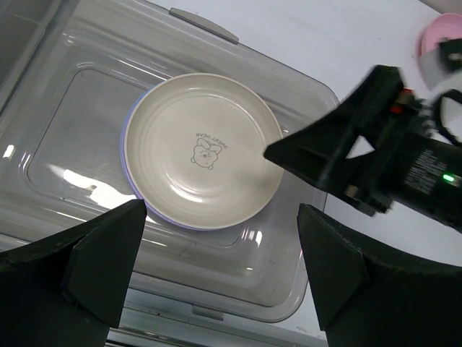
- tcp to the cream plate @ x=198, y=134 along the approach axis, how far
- 17.9 cm
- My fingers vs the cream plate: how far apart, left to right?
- left: 3.6 cm
